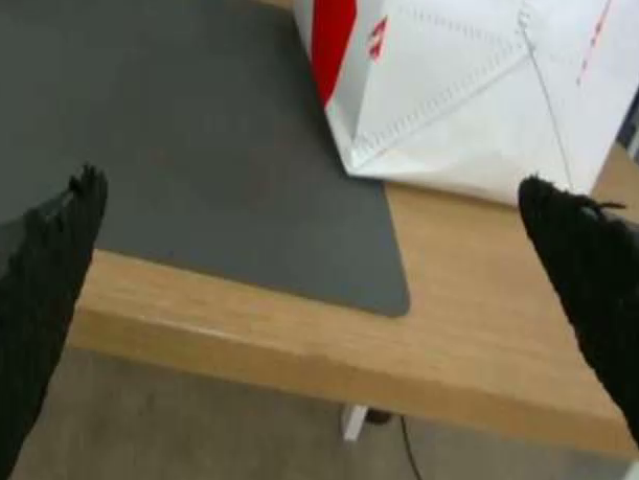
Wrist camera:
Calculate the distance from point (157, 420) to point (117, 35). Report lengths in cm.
87.1 cm
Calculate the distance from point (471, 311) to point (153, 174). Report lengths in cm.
20.7 cm
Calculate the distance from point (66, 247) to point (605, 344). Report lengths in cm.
10.9 cm
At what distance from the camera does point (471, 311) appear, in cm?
31.4 cm
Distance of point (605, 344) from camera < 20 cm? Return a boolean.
true
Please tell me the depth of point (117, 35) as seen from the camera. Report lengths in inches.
17.0 in
